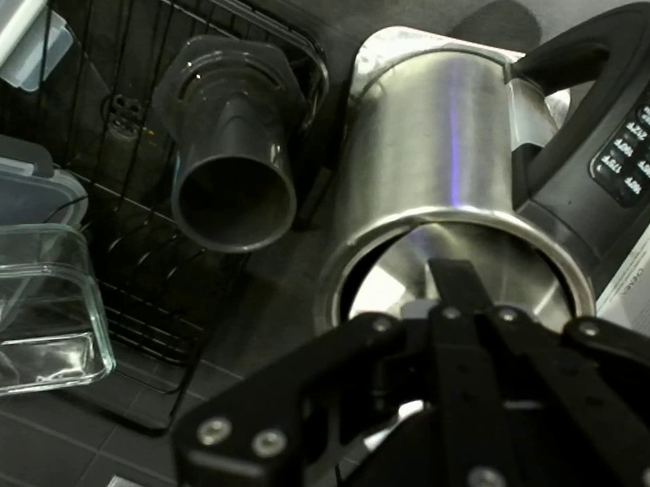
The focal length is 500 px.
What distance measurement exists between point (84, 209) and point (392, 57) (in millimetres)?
300

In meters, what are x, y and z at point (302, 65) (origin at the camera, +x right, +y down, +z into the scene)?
(-0.015, -0.122, 0.342)

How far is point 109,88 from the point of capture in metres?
0.42

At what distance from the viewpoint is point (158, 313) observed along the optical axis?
52.1 cm

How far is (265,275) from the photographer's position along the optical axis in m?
0.51

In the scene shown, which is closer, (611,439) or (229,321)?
(611,439)

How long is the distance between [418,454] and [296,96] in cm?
30.1

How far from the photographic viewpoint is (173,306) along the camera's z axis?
1.695 ft

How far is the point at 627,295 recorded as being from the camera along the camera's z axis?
0.42 m

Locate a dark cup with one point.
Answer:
(235, 195)

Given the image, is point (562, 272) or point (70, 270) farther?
point (70, 270)

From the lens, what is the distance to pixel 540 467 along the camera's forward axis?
0.08 meters

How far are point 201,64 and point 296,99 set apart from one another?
2.58 inches

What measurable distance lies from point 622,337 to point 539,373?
0.113 ft

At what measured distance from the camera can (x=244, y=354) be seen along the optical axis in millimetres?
570

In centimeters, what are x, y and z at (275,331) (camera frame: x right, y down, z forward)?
(-5.3, 9.6, 54.7)

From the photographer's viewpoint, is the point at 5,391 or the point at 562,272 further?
the point at 5,391

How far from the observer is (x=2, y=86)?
42.6cm
